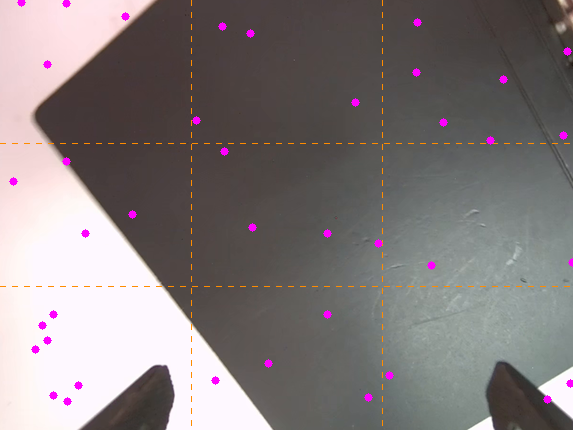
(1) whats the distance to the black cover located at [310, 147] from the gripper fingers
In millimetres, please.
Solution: 120 mm.
